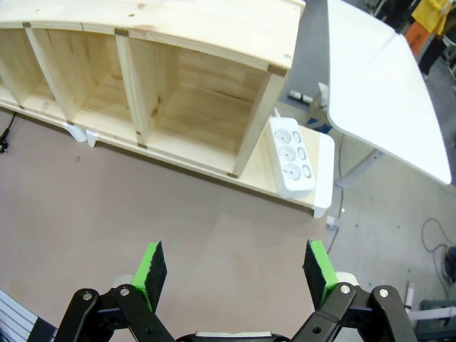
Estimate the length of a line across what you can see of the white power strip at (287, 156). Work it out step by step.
Physical size: about 7.9 cm
Edges: (270, 160), (307, 152)
Size in pixels = sqrt((307 - 270)^2 + (160 - 152)^2) = 38 px
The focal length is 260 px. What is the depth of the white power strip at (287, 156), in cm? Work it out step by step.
Depth = focal length * physical size / size in pixels = 260 * 7.9 / 38 = 54.1 cm
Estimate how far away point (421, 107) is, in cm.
90.3
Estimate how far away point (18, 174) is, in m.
0.478
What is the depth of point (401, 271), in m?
1.532
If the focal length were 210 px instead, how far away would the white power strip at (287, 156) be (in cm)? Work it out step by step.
Depth = focal length * physical size / size in pixels = 210 * 7.9 / 38 = 43.7 cm
